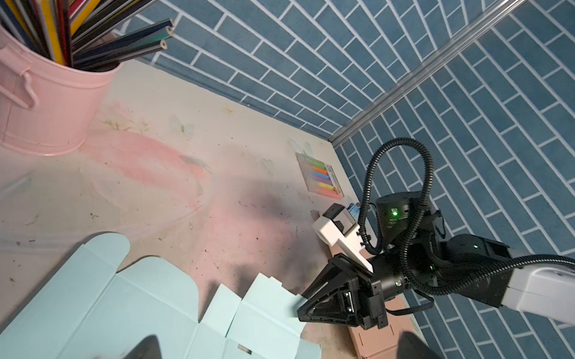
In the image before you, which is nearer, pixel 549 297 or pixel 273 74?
pixel 549 297

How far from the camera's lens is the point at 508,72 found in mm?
726

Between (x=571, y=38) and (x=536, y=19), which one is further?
(x=536, y=19)

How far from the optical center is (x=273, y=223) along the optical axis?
19.49 inches

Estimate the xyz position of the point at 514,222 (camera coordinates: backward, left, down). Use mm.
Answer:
(-683, -553, 100)

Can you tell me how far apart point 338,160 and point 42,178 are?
2.544 feet

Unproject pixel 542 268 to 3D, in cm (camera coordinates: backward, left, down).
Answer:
(-32.8, -29.8, 9.8)

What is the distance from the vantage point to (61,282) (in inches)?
9.18

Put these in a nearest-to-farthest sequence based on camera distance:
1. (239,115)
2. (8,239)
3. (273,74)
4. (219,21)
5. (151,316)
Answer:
(8,239)
(151,316)
(219,21)
(239,115)
(273,74)

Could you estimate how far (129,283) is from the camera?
0.273 m

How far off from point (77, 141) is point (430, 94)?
877mm

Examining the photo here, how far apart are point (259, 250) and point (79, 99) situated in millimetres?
298

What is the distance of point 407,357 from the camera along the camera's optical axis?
0.083 metres

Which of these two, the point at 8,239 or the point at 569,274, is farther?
the point at 569,274

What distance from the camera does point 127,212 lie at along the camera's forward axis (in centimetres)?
31.0

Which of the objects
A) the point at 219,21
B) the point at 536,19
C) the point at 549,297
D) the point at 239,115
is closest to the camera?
the point at 549,297

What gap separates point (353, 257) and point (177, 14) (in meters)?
0.459

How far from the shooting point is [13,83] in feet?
0.688

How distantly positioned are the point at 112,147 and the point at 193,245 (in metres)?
0.156

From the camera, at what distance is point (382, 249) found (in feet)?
1.336

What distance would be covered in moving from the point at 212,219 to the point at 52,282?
19.6cm

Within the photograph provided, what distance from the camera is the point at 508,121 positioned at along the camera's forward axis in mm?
714

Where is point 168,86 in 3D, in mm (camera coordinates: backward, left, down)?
(-475, 211, -152)
